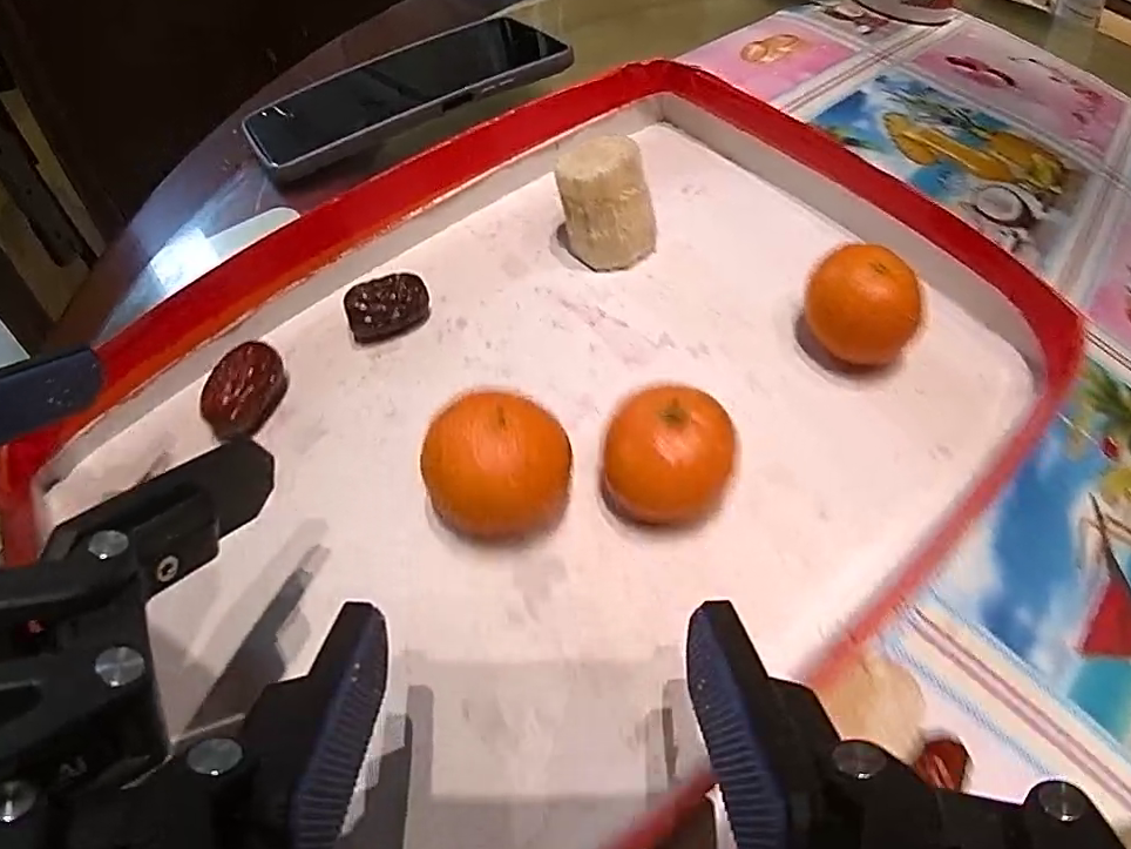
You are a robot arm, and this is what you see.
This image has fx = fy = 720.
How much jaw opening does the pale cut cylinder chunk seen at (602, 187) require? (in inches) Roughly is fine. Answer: 1 inch
